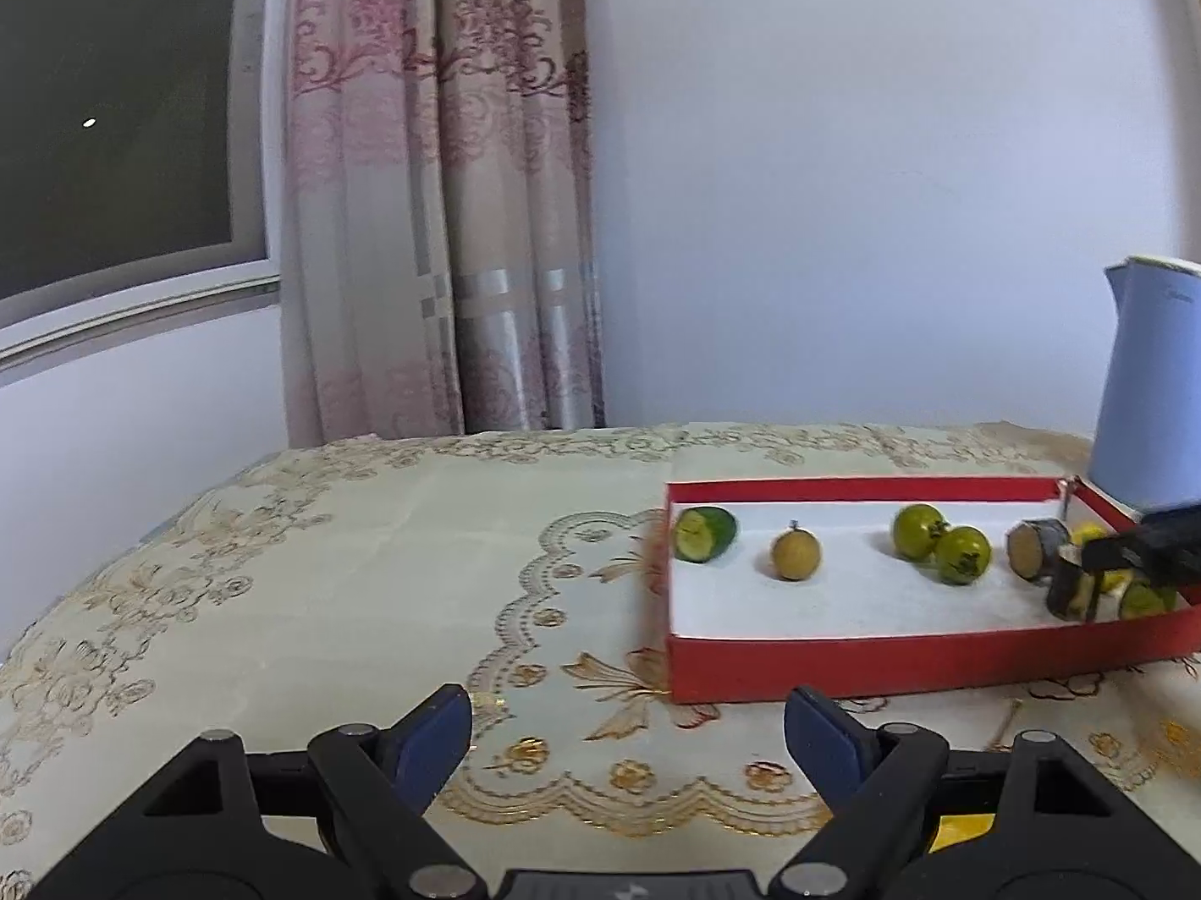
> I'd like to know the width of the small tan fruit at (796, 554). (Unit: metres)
Approximately 0.032 metres.
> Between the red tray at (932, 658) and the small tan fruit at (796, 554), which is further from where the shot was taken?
The small tan fruit.
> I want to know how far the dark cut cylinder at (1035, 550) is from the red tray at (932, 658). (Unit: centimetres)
Approximately 14.5 centimetres.
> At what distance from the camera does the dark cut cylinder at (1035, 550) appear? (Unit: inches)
Approximately 12.9 inches.
